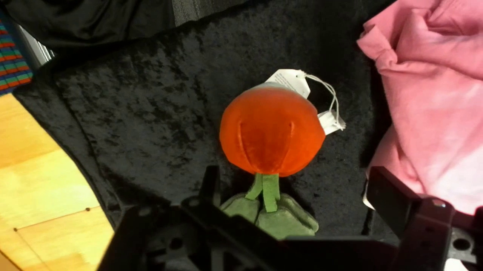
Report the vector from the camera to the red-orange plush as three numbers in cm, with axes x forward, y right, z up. (20.0, 2.2, 0.2)
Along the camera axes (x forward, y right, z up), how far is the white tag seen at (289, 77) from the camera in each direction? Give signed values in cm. (24.5, 4.1, 5.3)
